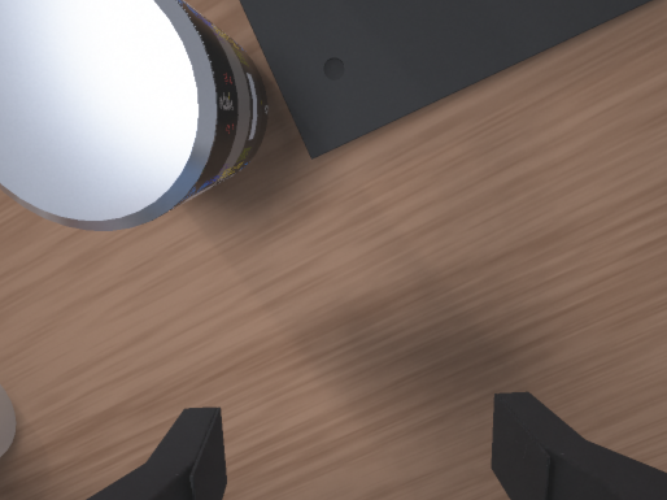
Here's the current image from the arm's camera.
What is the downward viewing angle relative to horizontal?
74 degrees
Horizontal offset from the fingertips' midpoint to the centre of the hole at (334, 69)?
10.5 cm
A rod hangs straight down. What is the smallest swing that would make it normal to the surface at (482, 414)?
0 degrees
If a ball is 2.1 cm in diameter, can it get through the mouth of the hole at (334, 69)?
nope
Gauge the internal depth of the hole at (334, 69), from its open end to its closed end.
0.3 cm
